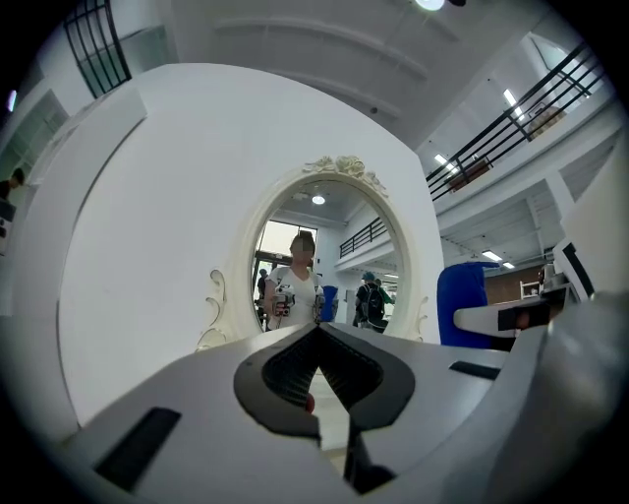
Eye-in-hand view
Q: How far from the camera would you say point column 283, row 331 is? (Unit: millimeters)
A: I'd estimate 95 mm.
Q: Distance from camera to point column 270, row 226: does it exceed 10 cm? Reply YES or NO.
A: YES
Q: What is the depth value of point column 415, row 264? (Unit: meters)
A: I'd say 0.419 m.
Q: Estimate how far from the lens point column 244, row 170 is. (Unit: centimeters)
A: Depth: 36.7 cm.
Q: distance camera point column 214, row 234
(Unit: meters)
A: Approximately 0.305 m.
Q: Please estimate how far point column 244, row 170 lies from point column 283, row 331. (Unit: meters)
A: Somewhere around 0.432 m.
